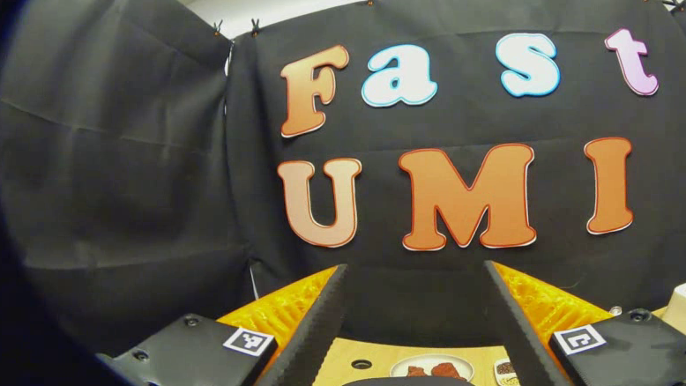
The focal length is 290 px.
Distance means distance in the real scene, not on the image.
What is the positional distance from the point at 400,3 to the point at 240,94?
0.770 metres

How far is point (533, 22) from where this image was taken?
23.17 inches

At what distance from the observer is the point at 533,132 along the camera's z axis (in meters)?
0.612

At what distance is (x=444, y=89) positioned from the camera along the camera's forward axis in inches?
28.90

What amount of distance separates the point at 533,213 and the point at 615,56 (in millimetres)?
650

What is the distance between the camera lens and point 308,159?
949 millimetres

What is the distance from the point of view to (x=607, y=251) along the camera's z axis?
0.514 m

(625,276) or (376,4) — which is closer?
(625,276)

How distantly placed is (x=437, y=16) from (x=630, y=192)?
0.912m

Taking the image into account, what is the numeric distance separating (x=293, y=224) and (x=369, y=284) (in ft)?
1.139

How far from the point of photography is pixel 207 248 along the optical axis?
2.933 feet

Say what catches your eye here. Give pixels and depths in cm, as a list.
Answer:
- pale wood table (367, 353): 74.6 cm

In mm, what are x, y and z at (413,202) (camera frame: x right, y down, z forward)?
(195, 32, 777)

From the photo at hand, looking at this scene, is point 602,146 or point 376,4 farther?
point 376,4

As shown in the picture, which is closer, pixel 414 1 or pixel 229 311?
pixel 414 1

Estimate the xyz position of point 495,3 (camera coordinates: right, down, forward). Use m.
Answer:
(0.487, -0.735, 0.647)

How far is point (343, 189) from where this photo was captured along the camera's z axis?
884 mm

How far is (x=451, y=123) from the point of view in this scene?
72.5 cm
